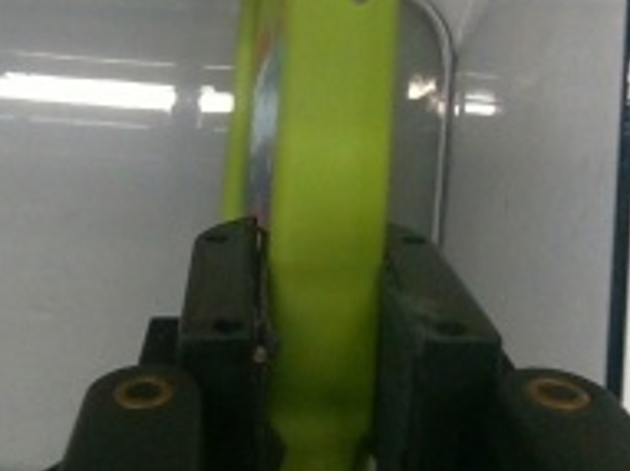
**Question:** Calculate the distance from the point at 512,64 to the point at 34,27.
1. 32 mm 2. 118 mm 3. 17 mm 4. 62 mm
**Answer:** 2

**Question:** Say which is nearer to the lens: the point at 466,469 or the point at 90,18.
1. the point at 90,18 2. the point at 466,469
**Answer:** 2

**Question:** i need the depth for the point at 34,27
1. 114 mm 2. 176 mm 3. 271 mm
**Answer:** 2

